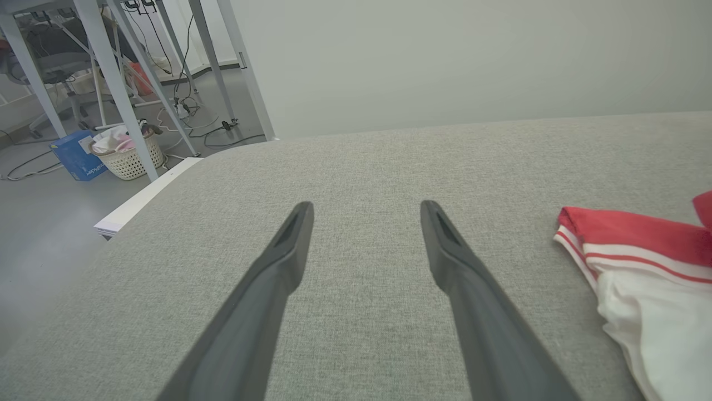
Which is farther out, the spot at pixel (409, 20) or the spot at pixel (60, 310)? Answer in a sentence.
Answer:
I'd go with the spot at pixel (409, 20).
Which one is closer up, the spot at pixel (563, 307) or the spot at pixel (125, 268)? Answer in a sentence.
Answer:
The nearer one is the spot at pixel (563, 307).
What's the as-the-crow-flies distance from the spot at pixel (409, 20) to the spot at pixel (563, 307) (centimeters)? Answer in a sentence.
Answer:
My estimate is 52.6 cm.
